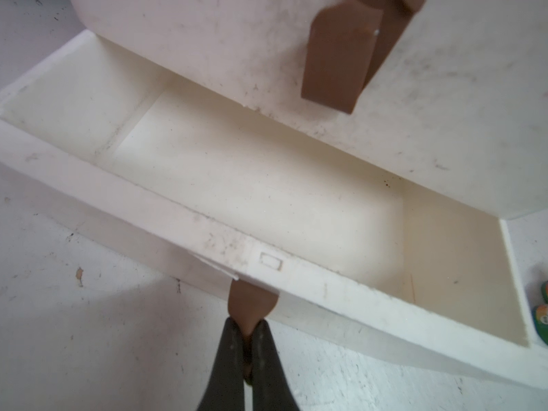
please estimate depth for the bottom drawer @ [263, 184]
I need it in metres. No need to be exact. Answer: 0.19 m, roughly.
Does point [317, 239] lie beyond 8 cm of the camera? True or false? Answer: true
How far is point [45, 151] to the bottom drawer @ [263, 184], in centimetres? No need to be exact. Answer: Estimated: 13 cm.
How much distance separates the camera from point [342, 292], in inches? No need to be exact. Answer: Depth: 3 in.
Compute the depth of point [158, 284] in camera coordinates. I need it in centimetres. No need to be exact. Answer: 14 cm from the camera.
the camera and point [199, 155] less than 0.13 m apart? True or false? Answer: false
